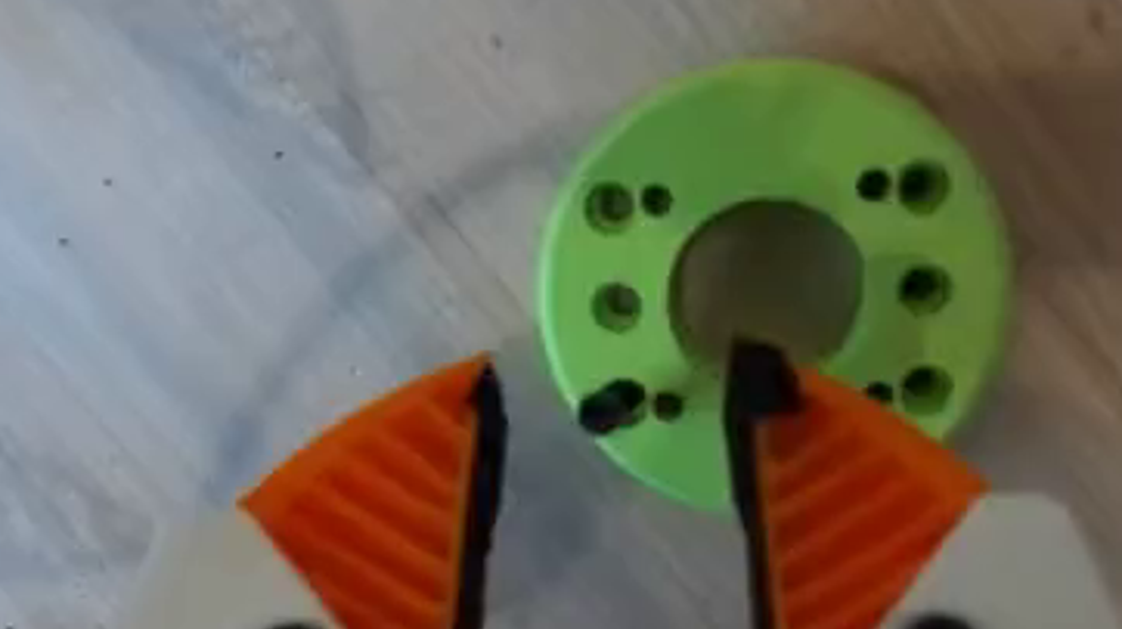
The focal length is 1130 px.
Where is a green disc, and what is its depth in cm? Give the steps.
Position in the image: (773, 280)
Opposite edges: (545, 344), (993, 197)
Span in pixels = √((993 − 545)² + (344 − 197)²) = 472 px
Actual span ≈ 9.1 cm
Distance = focal length × actual span / span in pixels = 1130 × 9.1 / 472 = 21.8 cm
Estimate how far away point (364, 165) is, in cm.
24.7
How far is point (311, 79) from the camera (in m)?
0.24
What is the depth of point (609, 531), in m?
0.26
